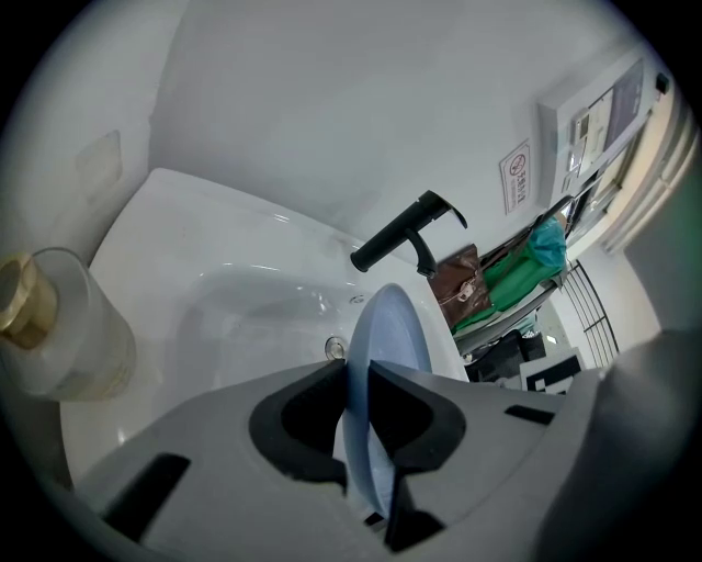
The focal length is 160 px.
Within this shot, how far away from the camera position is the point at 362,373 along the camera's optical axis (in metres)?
0.096

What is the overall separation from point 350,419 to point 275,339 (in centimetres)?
20.7

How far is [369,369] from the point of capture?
0.095 metres

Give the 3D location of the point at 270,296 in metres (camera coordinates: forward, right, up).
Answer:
(0.227, -0.116, -0.024)

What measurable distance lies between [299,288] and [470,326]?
2.816 feet

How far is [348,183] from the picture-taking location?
27.0 cm

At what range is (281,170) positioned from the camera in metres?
0.220

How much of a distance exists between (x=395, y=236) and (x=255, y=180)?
244 mm

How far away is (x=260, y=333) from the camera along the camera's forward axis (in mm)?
242

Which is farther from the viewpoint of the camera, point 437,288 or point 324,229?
point 437,288

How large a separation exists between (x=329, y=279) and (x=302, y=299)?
0.177ft

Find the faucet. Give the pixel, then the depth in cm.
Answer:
(406, 232), 24.4 cm

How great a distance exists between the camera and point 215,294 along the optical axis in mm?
177

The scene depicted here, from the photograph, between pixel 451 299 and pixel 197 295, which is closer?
pixel 197 295

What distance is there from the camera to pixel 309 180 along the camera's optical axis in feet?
0.815

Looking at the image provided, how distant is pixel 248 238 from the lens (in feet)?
0.615

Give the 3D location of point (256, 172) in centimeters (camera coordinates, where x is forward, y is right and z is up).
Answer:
(20.9, -14.5, 16.6)

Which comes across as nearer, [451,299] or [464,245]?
[464,245]
